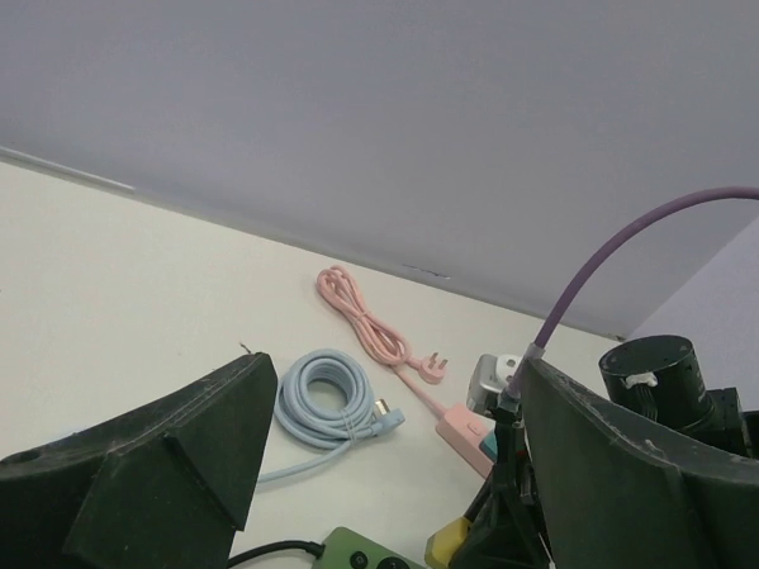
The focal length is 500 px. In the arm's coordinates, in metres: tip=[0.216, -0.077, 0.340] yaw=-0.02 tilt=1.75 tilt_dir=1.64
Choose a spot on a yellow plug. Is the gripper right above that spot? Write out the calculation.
Yellow plug: at (440, 548)
Where the gripper would land: below the image
Gap right in the image ≈ 0.155 m
Gap up in the image ≈ 0.079 m
Image right, in the arm's axes = (cos(yaw), sin(yaw)) = (cos(-0.02), sin(-0.02)) = (1.000, -0.020)
Image up, in the arm's axes = (-sin(yaw), cos(yaw)) = (0.020, 1.000)
Move = gap right × image right + gap up × image up = 0.155 × (1.000, -0.020) + 0.079 × (0.020, 1.000) = (0.157, 0.076) m
New position = tip + move = (0.216, -0.077) + (0.157, 0.076) = (0.373, -0.001) m
Distance to move = √(0.157² + 0.076²) = 0.174 m
Lined up (within 0.02 m)? 0.174 ≥ 0.02, so no
